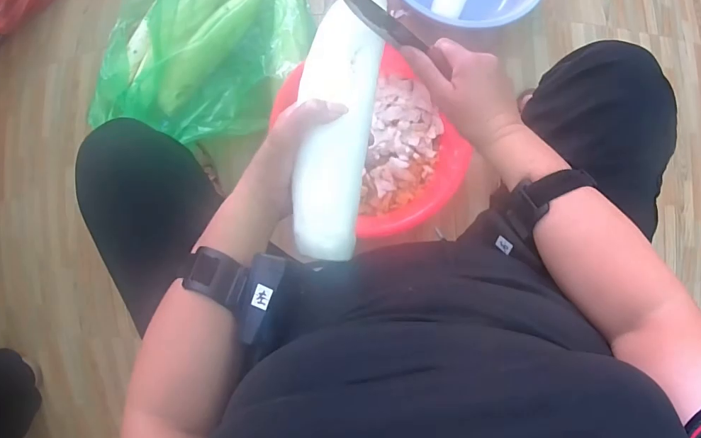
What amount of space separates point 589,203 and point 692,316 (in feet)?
0.399

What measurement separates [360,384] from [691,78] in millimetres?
1015

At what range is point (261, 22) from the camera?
2.359 feet

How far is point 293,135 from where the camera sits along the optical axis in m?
0.336

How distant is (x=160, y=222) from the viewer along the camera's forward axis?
42.6cm

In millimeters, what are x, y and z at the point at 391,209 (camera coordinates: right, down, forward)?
(68, -16, 727)

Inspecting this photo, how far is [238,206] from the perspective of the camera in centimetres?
34.4

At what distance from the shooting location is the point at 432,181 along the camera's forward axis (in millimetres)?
728

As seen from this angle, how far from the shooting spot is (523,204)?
13.05 inches

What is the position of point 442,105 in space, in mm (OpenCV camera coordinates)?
(77, -99, 366)

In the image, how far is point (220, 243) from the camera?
1.110 feet

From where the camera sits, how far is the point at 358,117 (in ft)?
1.153

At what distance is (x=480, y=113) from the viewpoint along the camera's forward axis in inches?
13.89

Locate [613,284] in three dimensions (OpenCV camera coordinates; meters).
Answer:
(0.190, 0.050, 0.275)
